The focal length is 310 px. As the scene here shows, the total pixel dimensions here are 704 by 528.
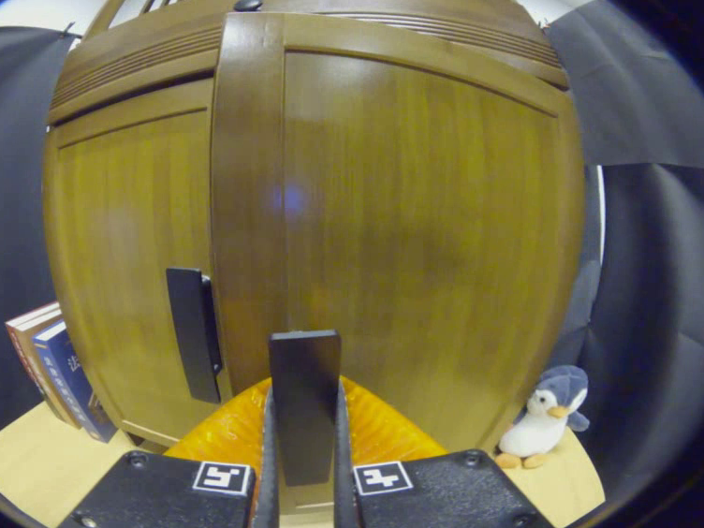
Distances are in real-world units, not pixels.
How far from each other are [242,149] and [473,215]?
0.459 ft

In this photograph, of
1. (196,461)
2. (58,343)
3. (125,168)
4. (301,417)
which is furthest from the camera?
(58,343)

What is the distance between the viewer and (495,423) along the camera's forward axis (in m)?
0.262

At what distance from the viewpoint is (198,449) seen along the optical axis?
2.75 inches

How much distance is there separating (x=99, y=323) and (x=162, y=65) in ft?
1.089

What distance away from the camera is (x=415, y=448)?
0.259 ft

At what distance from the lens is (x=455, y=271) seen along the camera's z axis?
0.182 metres

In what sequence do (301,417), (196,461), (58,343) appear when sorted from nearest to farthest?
1. (196,461)
2. (301,417)
3. (58,343)

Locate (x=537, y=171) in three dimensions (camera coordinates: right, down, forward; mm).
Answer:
(132, -71, 170)

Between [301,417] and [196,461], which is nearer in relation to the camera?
[196,461]

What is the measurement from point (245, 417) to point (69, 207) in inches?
12.70

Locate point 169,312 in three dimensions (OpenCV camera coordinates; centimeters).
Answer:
(-17.3, 5.3, 24.5)

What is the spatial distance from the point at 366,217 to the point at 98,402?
578mm

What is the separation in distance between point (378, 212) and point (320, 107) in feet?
0.239

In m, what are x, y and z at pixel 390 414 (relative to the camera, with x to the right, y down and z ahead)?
(0.018, 0.067, 0.105)

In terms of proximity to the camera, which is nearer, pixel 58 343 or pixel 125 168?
pixel 125 168

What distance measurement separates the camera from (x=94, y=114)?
0.188 metres

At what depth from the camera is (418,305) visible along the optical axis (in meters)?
0.185

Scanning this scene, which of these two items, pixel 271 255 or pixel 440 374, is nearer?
pixel 271 255

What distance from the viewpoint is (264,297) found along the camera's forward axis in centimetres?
15.9

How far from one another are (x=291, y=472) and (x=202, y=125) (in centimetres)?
28.9

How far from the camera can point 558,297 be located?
210mm

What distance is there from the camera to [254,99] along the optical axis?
13.0 centimetres
